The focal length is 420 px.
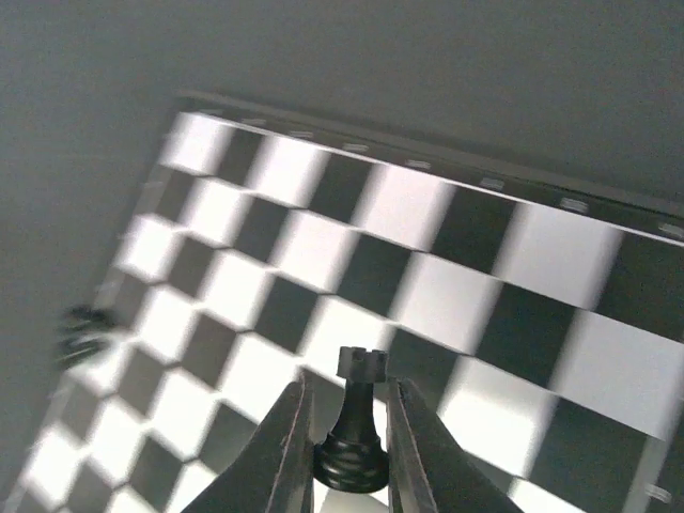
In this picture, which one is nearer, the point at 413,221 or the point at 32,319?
the point at 413,221

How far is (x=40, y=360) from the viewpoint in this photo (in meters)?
0.264

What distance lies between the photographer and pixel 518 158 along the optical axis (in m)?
0.180

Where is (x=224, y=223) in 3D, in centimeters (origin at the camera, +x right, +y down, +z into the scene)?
(-5.7, -1.7, 21.3)

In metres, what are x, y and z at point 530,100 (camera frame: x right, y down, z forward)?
(0.085, -0.069, 0.183)

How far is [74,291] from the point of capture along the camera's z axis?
26.6cm

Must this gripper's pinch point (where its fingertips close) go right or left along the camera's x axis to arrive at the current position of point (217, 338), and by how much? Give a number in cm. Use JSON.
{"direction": "left", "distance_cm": 6.0}

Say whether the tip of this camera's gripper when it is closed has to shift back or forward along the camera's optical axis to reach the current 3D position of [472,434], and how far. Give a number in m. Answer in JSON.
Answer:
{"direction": "forward", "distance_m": 0.056}

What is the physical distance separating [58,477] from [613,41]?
34.0 cm

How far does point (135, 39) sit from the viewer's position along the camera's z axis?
29.6 centimetres

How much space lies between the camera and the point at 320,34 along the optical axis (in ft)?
0.770

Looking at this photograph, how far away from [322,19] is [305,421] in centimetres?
23.2

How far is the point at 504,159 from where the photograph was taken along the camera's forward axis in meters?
0.182

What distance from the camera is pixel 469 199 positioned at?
169 mm

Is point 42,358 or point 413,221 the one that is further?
point 42,358

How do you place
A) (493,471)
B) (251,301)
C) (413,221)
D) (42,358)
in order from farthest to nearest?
(42,358), (251,301), (413,221), (493,471)

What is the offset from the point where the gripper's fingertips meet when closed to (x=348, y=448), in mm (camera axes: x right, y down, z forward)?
(-1, -4, -31)

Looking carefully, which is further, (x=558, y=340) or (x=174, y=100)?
(x=174, y=100)

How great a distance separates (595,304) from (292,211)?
0.130 m

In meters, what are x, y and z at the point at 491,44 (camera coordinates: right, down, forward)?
(0.072, -0.101, 0.196)

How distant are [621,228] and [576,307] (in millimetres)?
32

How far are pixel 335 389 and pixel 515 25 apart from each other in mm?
185

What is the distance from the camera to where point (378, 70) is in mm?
215

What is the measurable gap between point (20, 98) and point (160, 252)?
0.234 meters

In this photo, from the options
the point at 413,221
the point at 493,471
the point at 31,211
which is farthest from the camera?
the point at 31,211

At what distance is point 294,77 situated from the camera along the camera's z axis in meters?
0.235

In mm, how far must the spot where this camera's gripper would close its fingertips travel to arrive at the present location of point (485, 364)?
79
